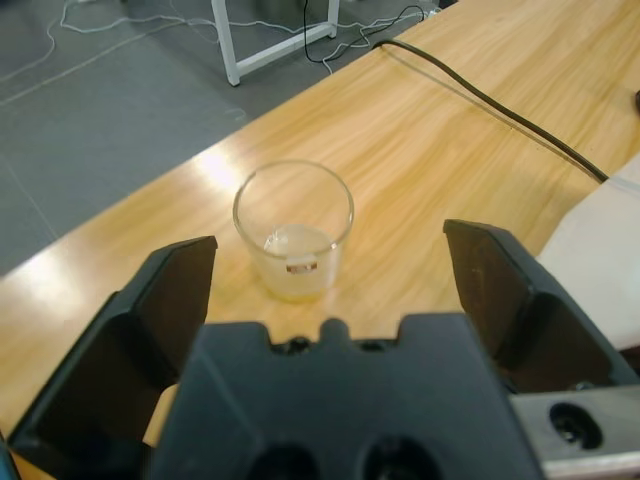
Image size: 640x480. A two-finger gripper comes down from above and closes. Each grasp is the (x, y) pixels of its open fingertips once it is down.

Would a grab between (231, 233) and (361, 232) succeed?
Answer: Yes

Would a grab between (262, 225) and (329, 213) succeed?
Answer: No

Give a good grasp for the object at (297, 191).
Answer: [[231, 223], [359, 215]]

